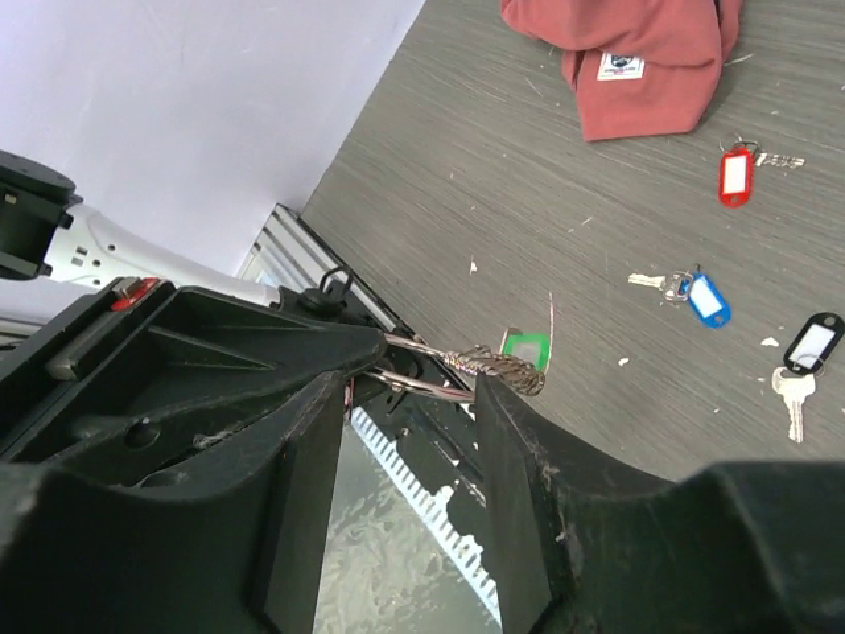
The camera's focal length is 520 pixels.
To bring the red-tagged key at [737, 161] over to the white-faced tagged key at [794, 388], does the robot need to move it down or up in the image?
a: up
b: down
b
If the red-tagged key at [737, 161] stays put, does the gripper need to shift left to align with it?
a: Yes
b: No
b
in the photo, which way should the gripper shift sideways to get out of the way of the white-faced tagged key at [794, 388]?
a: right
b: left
b
